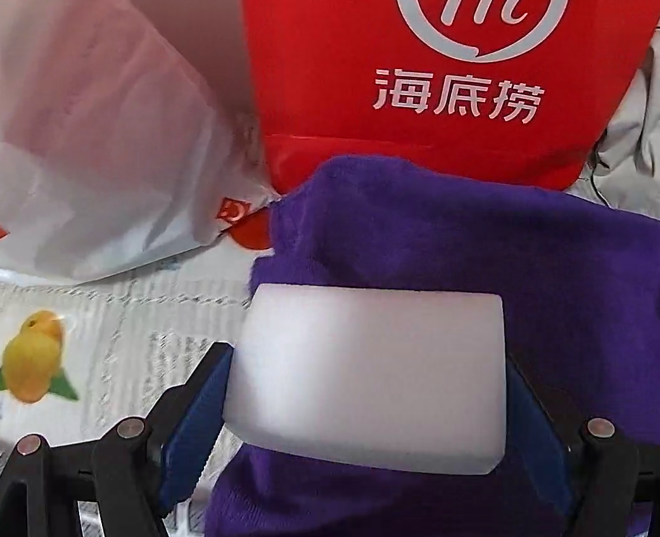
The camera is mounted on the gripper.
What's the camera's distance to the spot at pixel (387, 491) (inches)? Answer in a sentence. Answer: In this image, the depth of the spot at pixel (387, 491) is roughly 5.7 in.
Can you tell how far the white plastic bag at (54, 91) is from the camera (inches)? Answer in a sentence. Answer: The estimated depth of the white plastic bag at (54, 91) from the camera is 4.3 in.
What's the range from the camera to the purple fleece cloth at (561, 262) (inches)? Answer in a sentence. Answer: The range from the camera to the purple fleece cloth at (561, 262) is 9.1 in.
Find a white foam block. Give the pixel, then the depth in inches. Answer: (371, 332), 4.3 in
